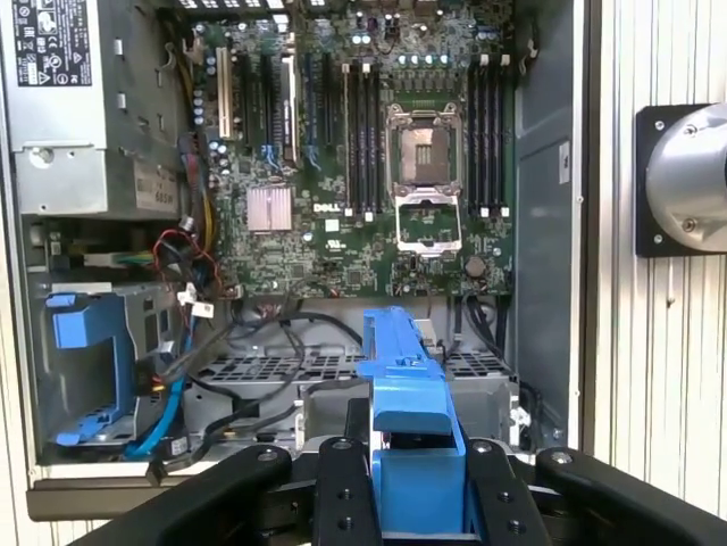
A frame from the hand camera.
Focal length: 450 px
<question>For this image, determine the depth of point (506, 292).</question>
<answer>Approx. 48.2cm.</answer>
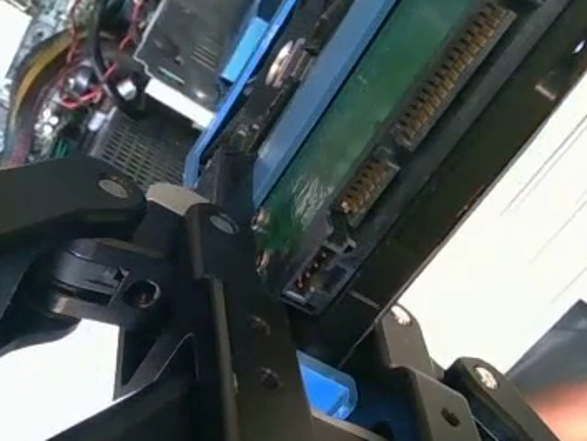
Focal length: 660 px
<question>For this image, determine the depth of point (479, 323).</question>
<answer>Approx. 55.7cm.</answer>
